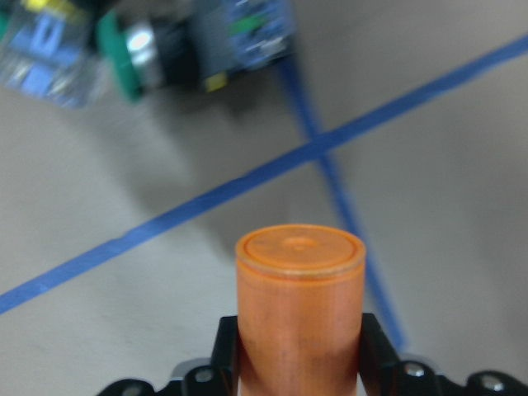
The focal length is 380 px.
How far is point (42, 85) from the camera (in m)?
0.166
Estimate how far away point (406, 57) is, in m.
0.207
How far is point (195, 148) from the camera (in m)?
0.205
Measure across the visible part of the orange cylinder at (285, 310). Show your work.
Real size ≈ 4.5 cm
Edges: (238, 310), (361, 310)
Size in pixels = 361 - 238 = 123 px
